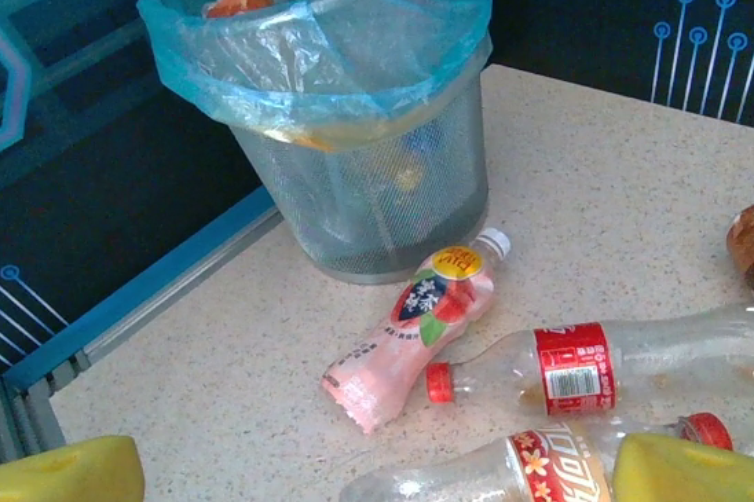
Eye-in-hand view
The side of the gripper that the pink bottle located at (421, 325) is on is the right.
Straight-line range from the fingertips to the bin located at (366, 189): 361 mm.
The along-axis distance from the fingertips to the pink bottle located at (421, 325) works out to 286 mm.
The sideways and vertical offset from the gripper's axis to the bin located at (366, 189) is 4 mm left and 69 mm down.
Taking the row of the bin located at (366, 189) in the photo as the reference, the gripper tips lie below it.
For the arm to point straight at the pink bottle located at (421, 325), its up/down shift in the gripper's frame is 157 mm down.
